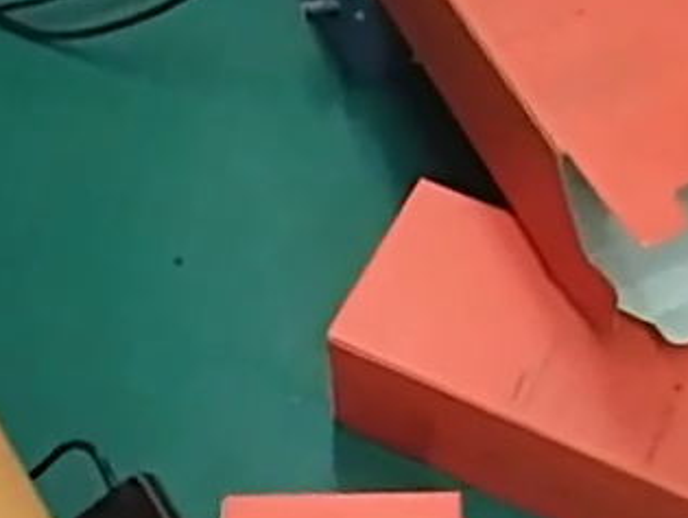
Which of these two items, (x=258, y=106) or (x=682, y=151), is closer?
(x=682, y=151)

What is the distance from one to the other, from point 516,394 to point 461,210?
0.083 metres

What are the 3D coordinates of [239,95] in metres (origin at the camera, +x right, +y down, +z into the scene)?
(-0.053, -0.084, 0.671)

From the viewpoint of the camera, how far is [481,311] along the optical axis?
1.686 ft

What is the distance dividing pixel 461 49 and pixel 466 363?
120 millimetres

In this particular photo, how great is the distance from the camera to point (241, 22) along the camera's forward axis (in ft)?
2.243

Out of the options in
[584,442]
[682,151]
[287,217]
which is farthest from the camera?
[287,217]

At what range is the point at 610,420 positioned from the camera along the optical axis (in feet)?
1.594

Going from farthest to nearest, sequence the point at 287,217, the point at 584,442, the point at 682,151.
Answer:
1. the point at 287,217
2. the point at 584,442
3. the point at 682,151

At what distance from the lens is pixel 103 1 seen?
694mm

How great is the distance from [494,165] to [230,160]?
182 mm

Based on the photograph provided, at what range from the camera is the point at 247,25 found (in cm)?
68.2

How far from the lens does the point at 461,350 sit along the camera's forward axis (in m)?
0.507

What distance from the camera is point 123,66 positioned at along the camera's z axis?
68.0cm

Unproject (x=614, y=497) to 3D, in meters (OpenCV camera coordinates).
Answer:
(0.100, 0.087, 0.494)

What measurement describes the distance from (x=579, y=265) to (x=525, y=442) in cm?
7.0

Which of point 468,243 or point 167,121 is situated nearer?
point 468,243

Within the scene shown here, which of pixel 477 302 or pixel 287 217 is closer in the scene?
pixel 477 302

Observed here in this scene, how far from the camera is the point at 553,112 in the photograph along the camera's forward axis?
45.8cm

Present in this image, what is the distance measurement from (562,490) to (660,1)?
0.621 feet

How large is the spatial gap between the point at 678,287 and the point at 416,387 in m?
0.106

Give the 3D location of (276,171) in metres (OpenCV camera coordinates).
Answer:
(-0.033, -0.043, 0.651)

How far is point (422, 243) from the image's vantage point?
21.12 inches
